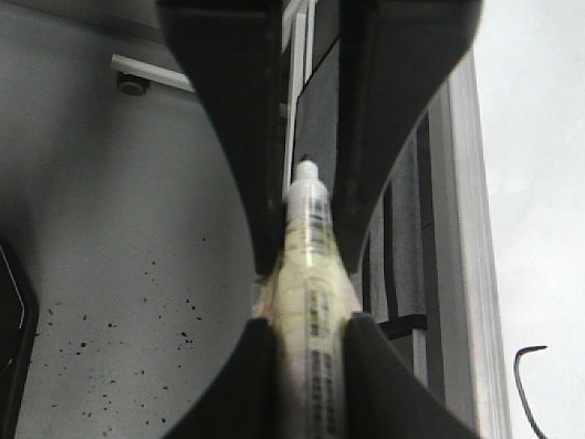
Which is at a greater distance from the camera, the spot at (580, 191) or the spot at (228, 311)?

the spot at (228, 311)

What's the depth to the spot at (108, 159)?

1.138 m

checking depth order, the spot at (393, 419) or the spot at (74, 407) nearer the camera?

the spot at (393, 419)

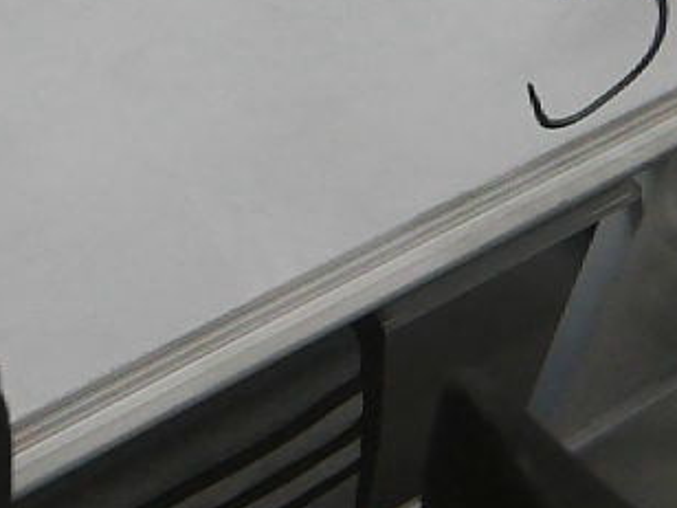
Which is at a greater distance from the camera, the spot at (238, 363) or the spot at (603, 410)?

the spot at (603, 410)

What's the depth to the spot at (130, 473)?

0.417 m

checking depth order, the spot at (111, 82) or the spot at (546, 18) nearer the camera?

the spot at (111, 82)

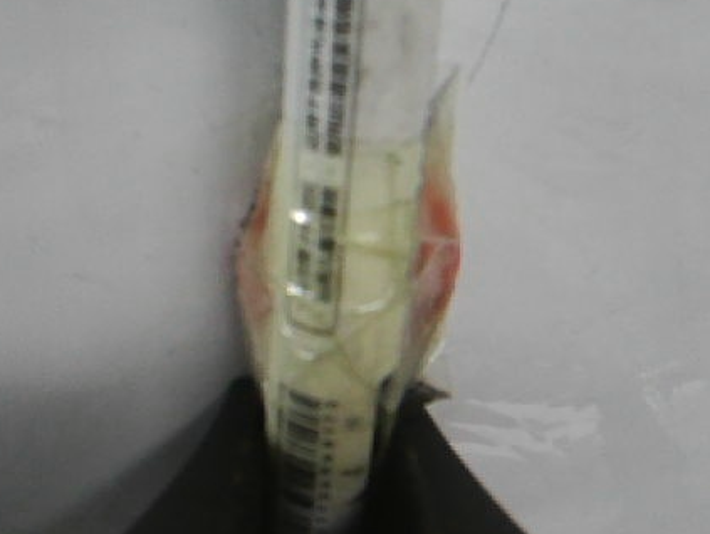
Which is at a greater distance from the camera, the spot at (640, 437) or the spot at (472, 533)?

the spot at (640, 437)

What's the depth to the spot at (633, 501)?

0.145 m

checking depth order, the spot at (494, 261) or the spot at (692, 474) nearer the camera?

the spot at (494, 261)

